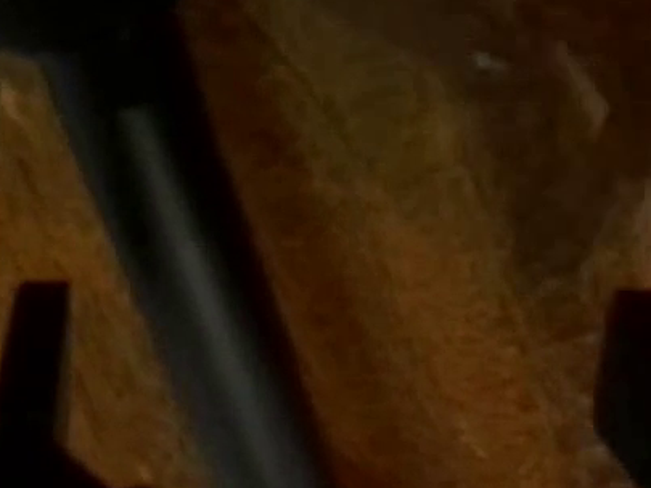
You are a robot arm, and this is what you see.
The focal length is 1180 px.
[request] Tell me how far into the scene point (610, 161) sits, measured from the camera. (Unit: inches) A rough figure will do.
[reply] 7
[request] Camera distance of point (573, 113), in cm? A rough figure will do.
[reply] 17
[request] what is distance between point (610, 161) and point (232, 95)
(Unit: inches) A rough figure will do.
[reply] 2
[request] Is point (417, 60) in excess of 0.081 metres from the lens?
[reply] Yep.
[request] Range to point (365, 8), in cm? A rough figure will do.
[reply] 16
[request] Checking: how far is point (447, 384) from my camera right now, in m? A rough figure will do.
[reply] 0.20
